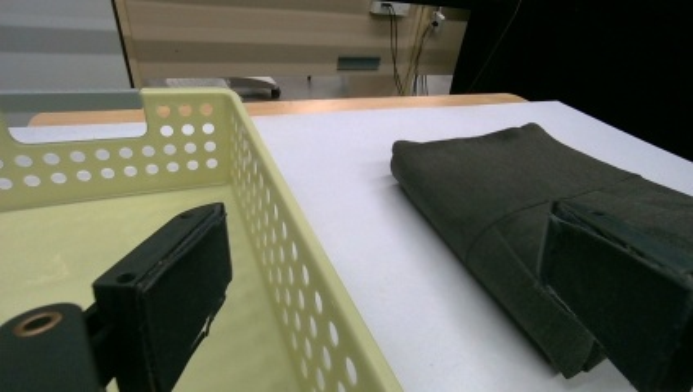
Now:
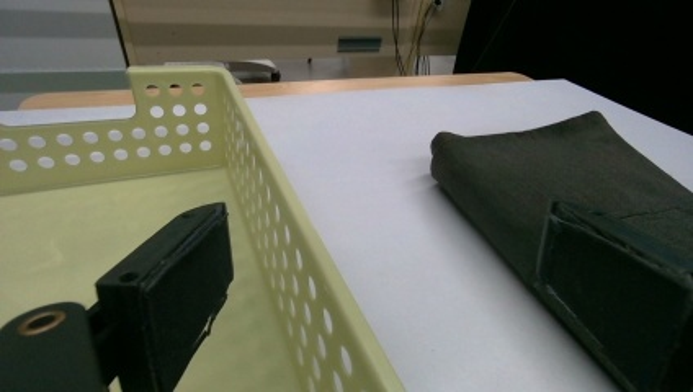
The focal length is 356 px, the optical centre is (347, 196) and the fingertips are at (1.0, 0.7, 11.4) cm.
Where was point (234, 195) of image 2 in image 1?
[239, 211]
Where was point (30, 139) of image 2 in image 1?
[44, 156]
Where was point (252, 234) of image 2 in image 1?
[257, 249]
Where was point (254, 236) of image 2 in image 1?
[258, 250]
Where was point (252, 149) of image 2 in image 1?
[259, 167]
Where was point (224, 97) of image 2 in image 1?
[232, 117]
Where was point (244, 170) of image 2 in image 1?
[250, 188]
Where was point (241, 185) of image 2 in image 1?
[246, 202]
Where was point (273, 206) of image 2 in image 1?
[280, 223]
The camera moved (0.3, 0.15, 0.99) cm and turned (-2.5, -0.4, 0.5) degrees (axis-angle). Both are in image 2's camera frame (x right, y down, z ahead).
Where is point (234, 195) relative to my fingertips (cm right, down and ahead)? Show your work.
In image 1: (239, 211)
Lens distortion: small
Corrected for the turn = (239, 211) rotated by (2.5, 0.4, -0.5) degrees = (242, 196)
Shift in x = 242 - 234 = 8 px, too small to triangulate
Depth ≈ 27.4 cm
Right of the camera = (x - centre x) · depth / focal length = (234 - 347) · 27.4 / 356 = -8.7 cm
Down from the camera = (y - centre y) · depth / focal length = (195 - 196) · 27.4 / 356 = -0.1 cm
From the fingertips = (right, down, depth) - fingertips = (-8.7, -0.1, 27.4) - (1.0, 0.7, 11.4) = (-9.7, -0.8, 16.0) cm
Is that point where the fingertips would close? no
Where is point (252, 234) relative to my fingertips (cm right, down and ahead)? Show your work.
In image 1: (257, 249)
Lens distortion: small
Corrected for the turn = (257, 249) rotated by (2.5, 0.4, -0.5) degrees = (261, 234)
Shift in x = 261 - 252 = 9 px, too small to triangulate
Depth ≈ 22.7 cm
Right of the camera = (x - centre x) · depth / focal length = (252 - 347) · 22.7 / 356 = -6.1 cm
Down from the camera = (y - centre y) · depth / focal length = (234 - 196) · 22.7 / 356 = 2.4 cm
From the fingertips = (right, down, depth) - fingertips = (-6.1, 2.4, 22.7) - (1.0, 0.7, 11.4) = (-7.1, 1.7, 11.3) cm
Is that point where the fingertips would close? no
